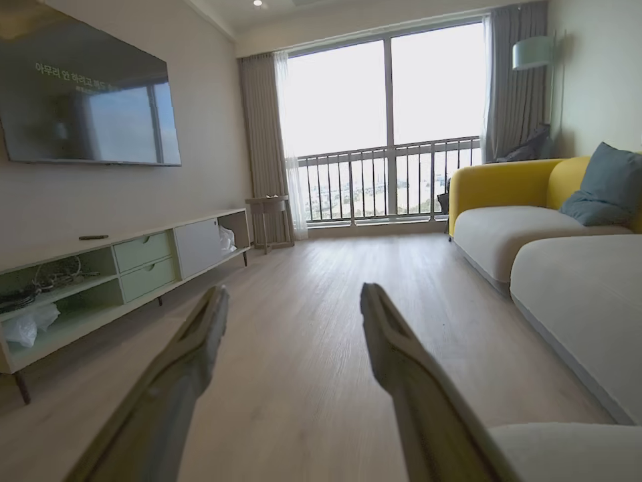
Quick one: depth of the spot at (78, 342)? Use a full sentence.
Answer:
The spot at (78, 342) is at a depth of 4.7 feet.
Tell me the distance between the spot at (269, 33) and the spot at (104, 261). Reply in plain English.
Answer:
Straight-line distance, the spot at (269, 33) to the spot at (104, 261): 8.9 feet.
which is deeper the spot at (104, 261) or the spot at (269, 33)
Use a full sentence.
Answer:
As for the spot at (104, 261) and the spot at (269, 33), the farther away is the spot at (269, 33).
the depth at the spot at (285, 248)? Use a full sentence.
Answer:
The z-distance from the camera to the spot at (285, 248) is 9.7 feet.
Quick one: depth of the spot at (294, 369)? Use a full sentence.
Answer:
The spot at (294, 369) has a depth from the camera of 3.8 feet.
